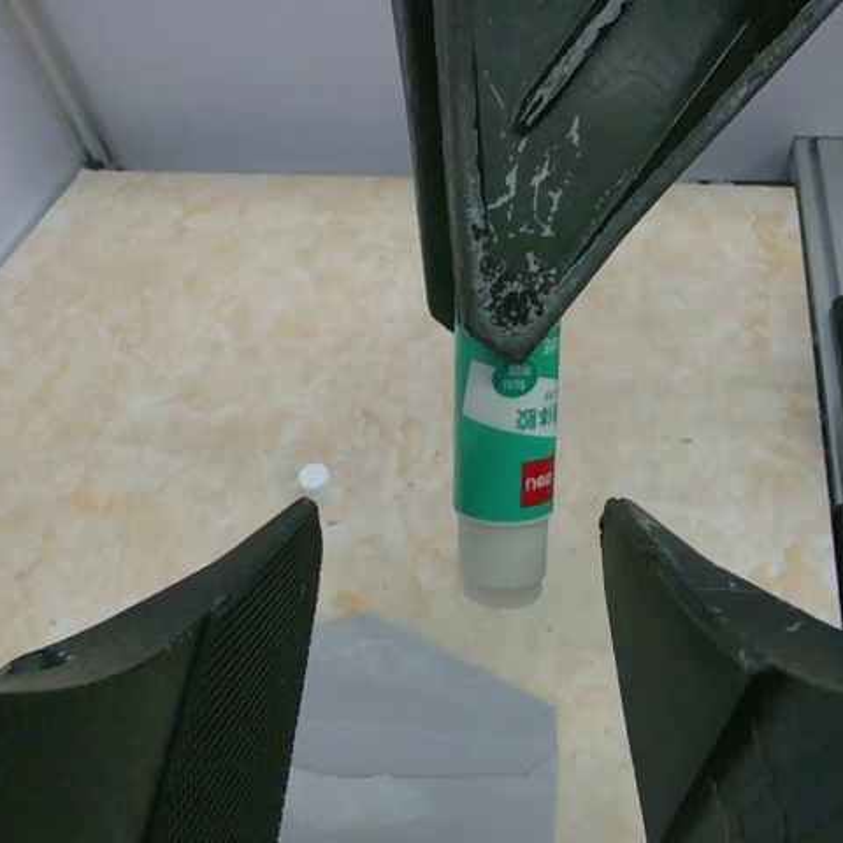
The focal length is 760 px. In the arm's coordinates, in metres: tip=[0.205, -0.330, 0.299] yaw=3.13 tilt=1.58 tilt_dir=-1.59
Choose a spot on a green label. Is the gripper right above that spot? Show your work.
Green label: pixel (503, 390)
Where the gripper would land: (461, 520)
Error right in the picture ≈ 0.011 m
Error up in the picture ≈ 0.007 m
Picture right, in the arm's axes = (cos(yaw), sin(yaw)) = (cos(3.13), sin(3.13)) = (-1.000, 0.012)
Picture up, in the arm's axes = (-sin(yaw), cos(yaw)) = (-0.012, -1.000)
Move = error right · picture right + error up · picture up = 0.011 · (-1.000, 0.012) + 0.007 · (-0.012, -1.000) = (-0.011, -0.007) m
Goal = tip + move = (0.205, -0.330) + (-0.011, -0.007) = (0.194, -0.337) m
Distance to move = √((-0.011)² + (-0.007)²) = 0.013 m
Lined up (within 0.02 m)? 0.013 < 0.02, so yes
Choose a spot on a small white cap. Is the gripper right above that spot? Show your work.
Small white cap: pixel (311, 475)
Where the gripper would land: (461, 520)
Error right in the picture ≈ -0.135 m
Error up in the picture ≈ 0.215 m
Picture right, in the arm's axes = (cos(yaw), sin(yaw)) = (cos(3.13), sin(3.13)) = (-1.000, 0.012)
Picture up, in the arm's axes = (-sin(yaw), cos(yaw)) = (-0.012, -1.000)
Move = error right · picture right + error up · picture up = -0.135 · (-1.000, 0.012) + 0.215 · (-0.012, -1.000) = (0.132, -0.217) m
Goal = tip + move = (0.205, -0.330) + (0.132, -0.217) = (0.337, -0.547) m
Distance to move = √(0.132² + (-0.217)²) = 0.254 m
Lined up (within 0.02 m)? 0.254 ≥ 0.02, so no
